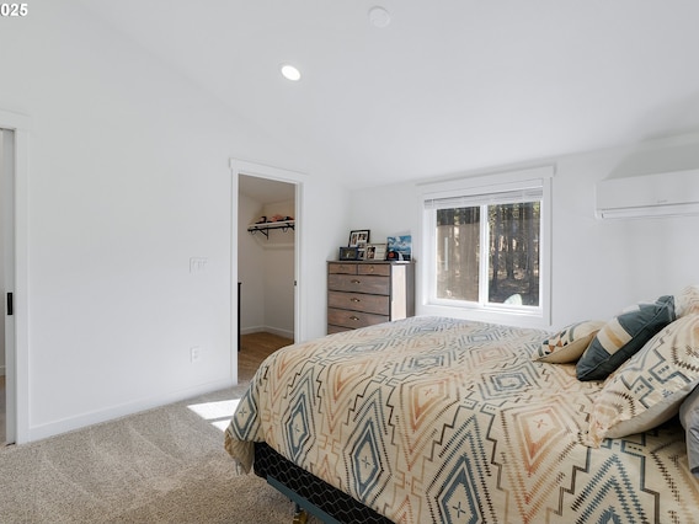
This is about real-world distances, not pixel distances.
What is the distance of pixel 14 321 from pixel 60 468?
965 millimetres

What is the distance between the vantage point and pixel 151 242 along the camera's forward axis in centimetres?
305

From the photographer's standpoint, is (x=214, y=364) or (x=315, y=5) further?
(x=214, y=364)

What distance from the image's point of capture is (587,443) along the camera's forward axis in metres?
0.95

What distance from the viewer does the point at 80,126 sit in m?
2.72

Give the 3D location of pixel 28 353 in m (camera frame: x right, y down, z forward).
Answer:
(-2.04, 0.58, 2.52)

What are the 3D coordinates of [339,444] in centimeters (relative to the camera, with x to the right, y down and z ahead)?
(-4, 70, 146)

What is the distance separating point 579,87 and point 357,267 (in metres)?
2.44

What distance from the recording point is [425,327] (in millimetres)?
2380

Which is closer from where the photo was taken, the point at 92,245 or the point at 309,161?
the point at 92,245

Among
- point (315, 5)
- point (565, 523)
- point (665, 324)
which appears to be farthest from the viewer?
point (315, 5)

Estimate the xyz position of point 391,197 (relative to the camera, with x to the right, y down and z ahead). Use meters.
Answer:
(0.47, -0.71, 4.17)

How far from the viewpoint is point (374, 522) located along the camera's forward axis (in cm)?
135

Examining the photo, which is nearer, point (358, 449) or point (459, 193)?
point (358, 449)

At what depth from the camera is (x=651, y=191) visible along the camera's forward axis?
7.96 ft

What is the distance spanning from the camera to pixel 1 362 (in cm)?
395

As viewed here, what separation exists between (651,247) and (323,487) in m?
2.64

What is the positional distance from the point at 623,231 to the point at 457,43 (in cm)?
179

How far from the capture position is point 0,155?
3993mm

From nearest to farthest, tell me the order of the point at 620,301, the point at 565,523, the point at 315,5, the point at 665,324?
1. the point at 565,523
2. the point at 665,324
3. the point at 315,5
4. the point at 620,301

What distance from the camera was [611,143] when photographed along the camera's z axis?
2676 millimetres

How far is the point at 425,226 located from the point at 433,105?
54.8 inches

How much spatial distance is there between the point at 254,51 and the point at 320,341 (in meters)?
2.12
